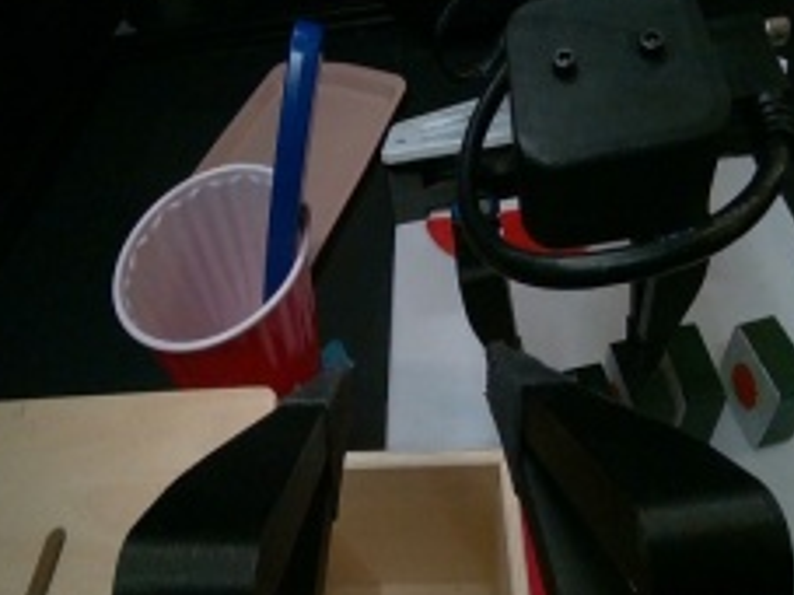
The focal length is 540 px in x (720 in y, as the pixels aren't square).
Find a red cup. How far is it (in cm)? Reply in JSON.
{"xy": [187, 281], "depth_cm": 29.0}
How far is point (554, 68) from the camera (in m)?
0.151
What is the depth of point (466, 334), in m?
0.331
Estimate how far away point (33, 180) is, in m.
0.465
